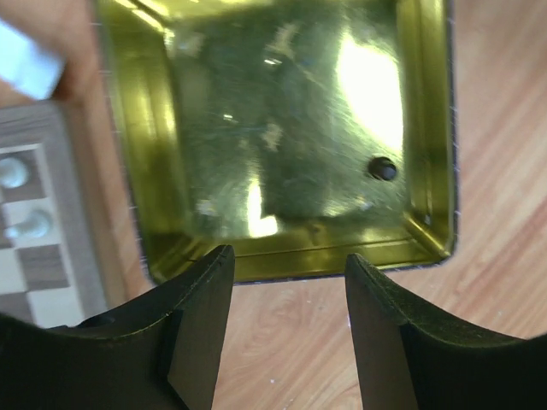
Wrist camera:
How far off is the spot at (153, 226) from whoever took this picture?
215 mm from the camera.

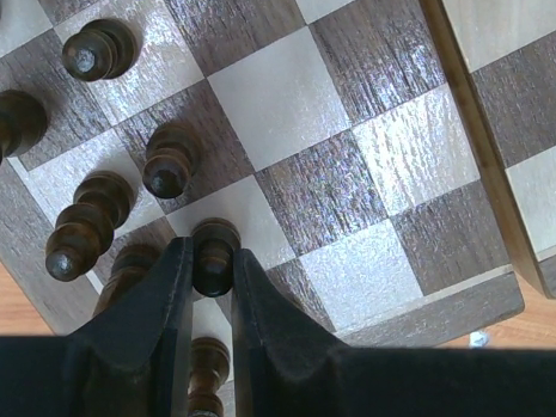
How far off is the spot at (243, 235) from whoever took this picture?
158 mm from the camera.

